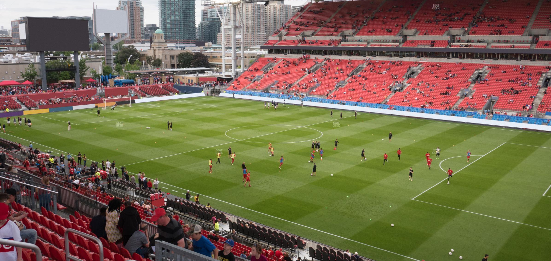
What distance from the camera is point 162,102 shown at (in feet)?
240

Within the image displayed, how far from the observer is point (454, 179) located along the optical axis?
31.0m

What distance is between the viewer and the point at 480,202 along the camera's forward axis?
1034 inches

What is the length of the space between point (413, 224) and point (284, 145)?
19526 millimetres

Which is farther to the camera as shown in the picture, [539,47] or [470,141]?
[539,47]

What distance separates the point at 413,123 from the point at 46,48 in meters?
57.8

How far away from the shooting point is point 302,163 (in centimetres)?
3475

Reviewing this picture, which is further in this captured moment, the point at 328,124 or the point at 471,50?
the point at 471,50

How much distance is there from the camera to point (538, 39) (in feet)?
200

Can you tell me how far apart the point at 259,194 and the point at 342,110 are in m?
38.1

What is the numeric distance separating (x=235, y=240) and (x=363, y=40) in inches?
2524

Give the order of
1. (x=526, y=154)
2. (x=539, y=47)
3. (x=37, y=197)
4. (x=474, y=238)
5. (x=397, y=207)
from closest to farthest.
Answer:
(x=37, y=197)
(x=474, y=238)
(x=397, y=207)
(x=526, y=154)
(x=539, y=47)

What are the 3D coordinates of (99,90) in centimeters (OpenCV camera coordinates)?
(-3082, -696, 7512)

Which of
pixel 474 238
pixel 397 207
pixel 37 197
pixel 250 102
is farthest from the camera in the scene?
pixel 250 102

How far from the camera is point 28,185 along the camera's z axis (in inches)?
524

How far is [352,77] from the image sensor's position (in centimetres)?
7372

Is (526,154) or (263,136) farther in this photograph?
(263,136)

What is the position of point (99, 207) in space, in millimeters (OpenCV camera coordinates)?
(-6441, 2825, 15695)

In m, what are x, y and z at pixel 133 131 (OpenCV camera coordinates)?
(-15.75, 0.10, 47.74)

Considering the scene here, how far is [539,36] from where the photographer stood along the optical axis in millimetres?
60873

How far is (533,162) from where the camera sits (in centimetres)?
3539

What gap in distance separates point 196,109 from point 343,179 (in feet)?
127

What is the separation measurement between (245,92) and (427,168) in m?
48.7
